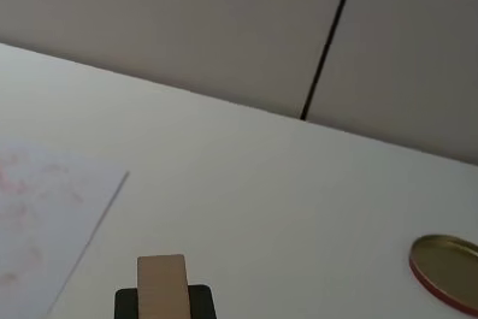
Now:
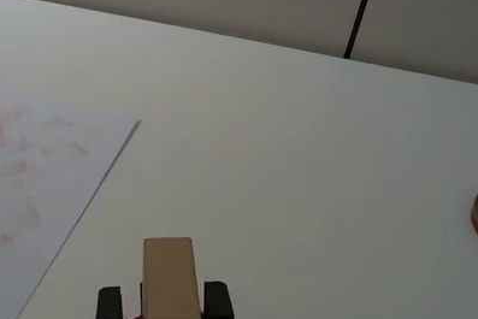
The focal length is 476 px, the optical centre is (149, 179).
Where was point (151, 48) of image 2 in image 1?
[132, 102]
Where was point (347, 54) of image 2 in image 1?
[303, 116]
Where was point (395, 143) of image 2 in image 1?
[347, 198]
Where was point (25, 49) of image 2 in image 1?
[16, 97]
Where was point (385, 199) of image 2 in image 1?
[341, 246]
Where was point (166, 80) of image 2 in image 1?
[148, 132]
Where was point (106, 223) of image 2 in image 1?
[102, 263]
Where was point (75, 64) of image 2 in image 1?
[63, 113]
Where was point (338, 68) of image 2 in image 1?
[297, 129]
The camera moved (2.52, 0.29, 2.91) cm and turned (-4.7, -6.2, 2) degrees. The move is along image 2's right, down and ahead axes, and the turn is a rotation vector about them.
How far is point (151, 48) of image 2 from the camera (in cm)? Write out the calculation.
Match in image 1: (132, 102)
Lens distortion: small
Corrected for the turn = (132, 102) rotated by (4.7, 6.2, -2) degrees = (180, 61)
Disparity in x = 180 - 151 = 29 px
Pixels from centre = 180 - 149 = 31 px
Depth = (focal length * move right - pixels from centre * move ahead) / disparity = (476 * 2.52 - 31 * 2.91) / 29 = (1199.52 - 90.21) / 29 = 1109.31 / 29 = 38.3 cm
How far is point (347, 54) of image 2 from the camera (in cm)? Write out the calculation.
Match in image 1: (303, 116)
Lens distortion: small
Corrected for the turn = (303, 116) rotated by (4.7, 6.2, -2) degrees = (362, 66)
Disparity in x = 362 - 347 = 15 px
Pixels from centre = 362 - 149 = 213 px
Depth = (focal length * move right - pixels from centre * move ahead) / disparity = (476 * 2.52 - 213 * 2.91) / 15 = (1199.52 - 619.83) / 15 = 579.69 / 15 = 38.6 cm
